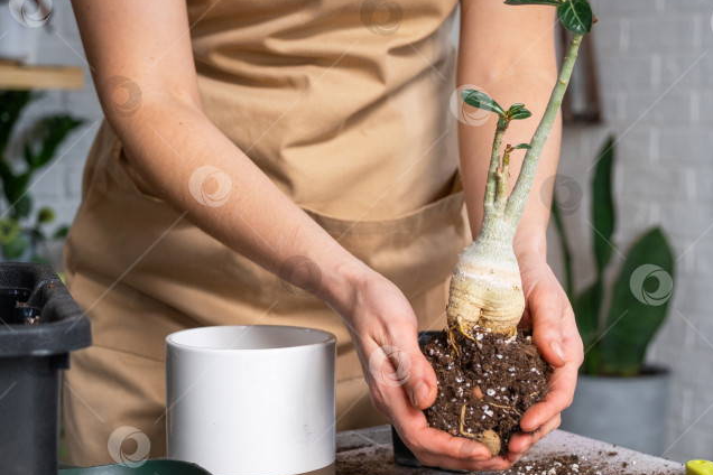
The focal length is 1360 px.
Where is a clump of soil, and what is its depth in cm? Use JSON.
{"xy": [485, 385], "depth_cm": 108.2}
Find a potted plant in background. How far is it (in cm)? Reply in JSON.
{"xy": [621, 327], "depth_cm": 252.5}
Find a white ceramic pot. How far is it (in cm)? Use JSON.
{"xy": [255, 409], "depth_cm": 106.4}
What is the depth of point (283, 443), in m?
1.081
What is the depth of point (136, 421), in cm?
134.8
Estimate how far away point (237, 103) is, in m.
1.301
